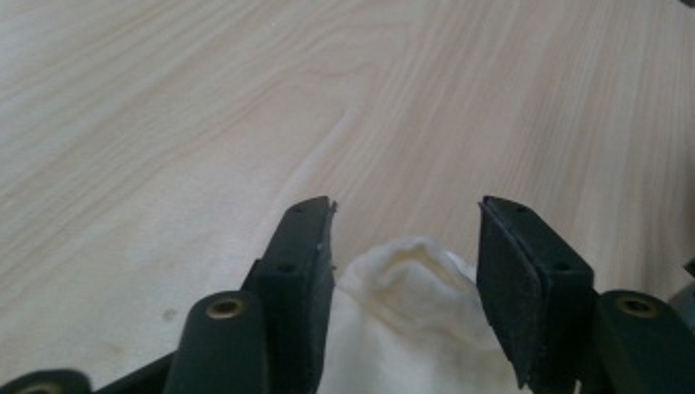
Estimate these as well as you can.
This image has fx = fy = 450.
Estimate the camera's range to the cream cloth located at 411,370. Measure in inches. Close to 5.2 in.
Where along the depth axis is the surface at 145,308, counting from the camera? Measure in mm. Somewhere near 124 mm.
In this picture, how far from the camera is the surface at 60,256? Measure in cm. That's 12.5 cm.
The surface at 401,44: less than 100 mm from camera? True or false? false
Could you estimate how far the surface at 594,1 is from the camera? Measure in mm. Approximately 292 mm.
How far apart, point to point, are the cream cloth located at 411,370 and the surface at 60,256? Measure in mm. Close to 105 mm.
